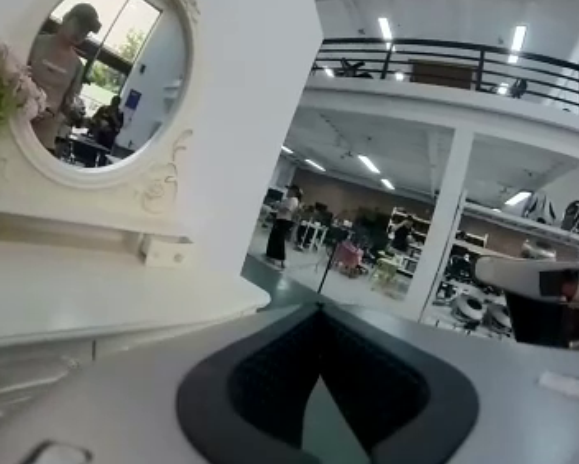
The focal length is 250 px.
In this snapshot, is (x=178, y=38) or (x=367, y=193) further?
(x=367, y=193)

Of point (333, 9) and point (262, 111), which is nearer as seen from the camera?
point (262, 111)

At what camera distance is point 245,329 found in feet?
0.288

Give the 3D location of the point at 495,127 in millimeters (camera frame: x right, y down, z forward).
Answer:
(2132, -1011, 1903)

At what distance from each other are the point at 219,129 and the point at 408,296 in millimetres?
2437

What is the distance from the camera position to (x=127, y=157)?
668 mm

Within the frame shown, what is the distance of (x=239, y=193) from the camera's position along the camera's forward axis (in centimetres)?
113.9

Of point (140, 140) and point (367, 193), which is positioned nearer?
point (140, 140)

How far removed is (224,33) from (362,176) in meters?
4.423

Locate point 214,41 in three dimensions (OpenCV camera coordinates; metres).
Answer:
(-0.280, -0.650, 0.700)

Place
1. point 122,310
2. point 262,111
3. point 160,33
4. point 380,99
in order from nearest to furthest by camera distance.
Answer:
point 122,310 → point 160,33 → point 262,111 → point 380,99

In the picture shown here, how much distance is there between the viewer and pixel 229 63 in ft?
2.596

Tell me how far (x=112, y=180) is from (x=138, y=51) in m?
0.390

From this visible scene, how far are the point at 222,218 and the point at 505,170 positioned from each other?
158.67 inches

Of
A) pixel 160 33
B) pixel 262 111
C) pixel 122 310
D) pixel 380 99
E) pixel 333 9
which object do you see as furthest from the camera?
pixel 333 9

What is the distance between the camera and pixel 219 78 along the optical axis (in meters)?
0.791

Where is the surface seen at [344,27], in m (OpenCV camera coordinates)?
(1.144, -4.457, 4.201)

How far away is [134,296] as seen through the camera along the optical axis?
19.96 inches

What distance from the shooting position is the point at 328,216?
498.7 centimetres

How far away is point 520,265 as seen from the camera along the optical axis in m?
0.154

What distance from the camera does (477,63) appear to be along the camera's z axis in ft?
6.981

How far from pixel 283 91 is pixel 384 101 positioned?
212.8cm

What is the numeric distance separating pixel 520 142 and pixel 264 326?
301.7 cm
